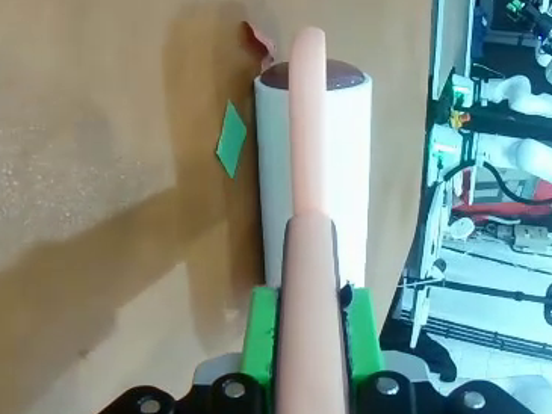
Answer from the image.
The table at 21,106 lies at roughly 10.2 cm from the camera.
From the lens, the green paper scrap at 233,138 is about 19.4 cm away.
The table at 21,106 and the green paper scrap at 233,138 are 9.9 cm apart.
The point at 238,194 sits 20.6 cm from the camera.
